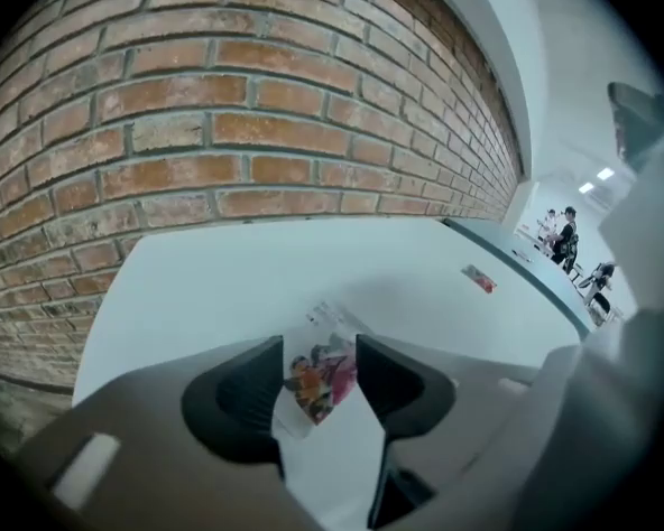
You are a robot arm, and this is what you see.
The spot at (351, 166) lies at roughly 30.9 cm from the camera.
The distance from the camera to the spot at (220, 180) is 20.9 cm.
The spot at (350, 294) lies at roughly 18.7 cm from the camera.
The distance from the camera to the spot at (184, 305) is 12.2 cm.
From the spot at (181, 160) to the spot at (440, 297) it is 41.3 cm.
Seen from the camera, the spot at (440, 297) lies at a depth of 21.4 cm.
